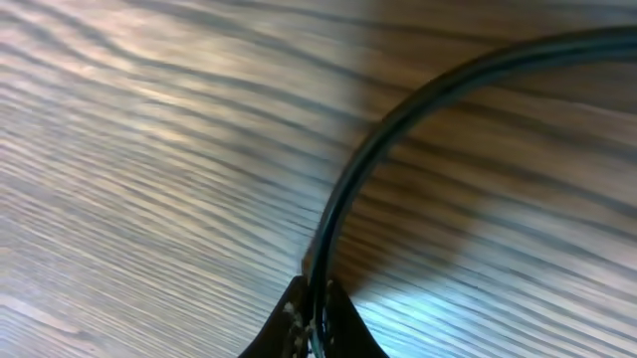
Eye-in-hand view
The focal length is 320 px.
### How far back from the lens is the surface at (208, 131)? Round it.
8 cm.

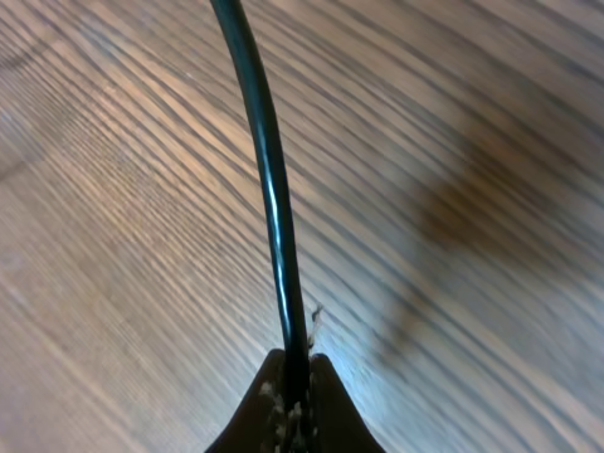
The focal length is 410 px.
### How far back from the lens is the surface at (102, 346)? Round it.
21 cm.

